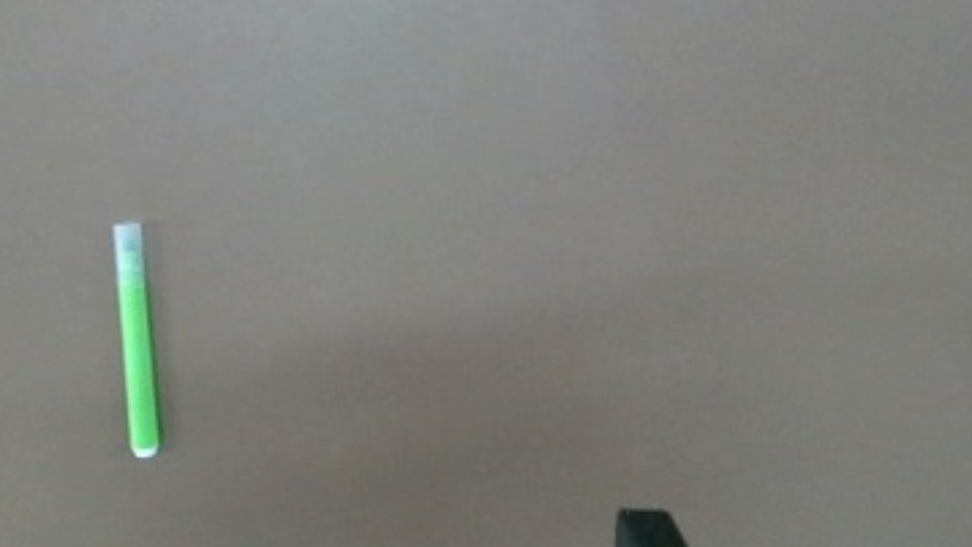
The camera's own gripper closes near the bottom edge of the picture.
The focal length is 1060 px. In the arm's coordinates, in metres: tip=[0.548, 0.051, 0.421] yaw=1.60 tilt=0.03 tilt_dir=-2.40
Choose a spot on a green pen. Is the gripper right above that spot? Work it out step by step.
Green pen: pixel (137, 338)
Spot straight below the gripper: (374, 198)
Error right in the picture ≈ -0.133 m
Error up in the picture ≈ -0.076 m
Picture right, in the arm's axes = (cos(yaw), sin(yaw)) = (cos(1.60), sin(1.60)) = (-0.029, 1.000)
Picture up, in the arm's axes = (-sin(yaw), cos(yaw)) = (-1.000, -0.029)
Move = error right × picture right + error up × picture up = -0.133 × (-0.029, 1.000) + (-0.076) × (-1.000, -0.029) = (0.080, -0.131) m
Goal = tip + move = (0.548, 0.051) + (0.080, -0.131) = (0.628, -0.080) m
Distance to move = √(0.080² + (-0.131)²) = 0.153 m
Lined up (within 0.02 m)? 0.153 ≥ 0.02, so no
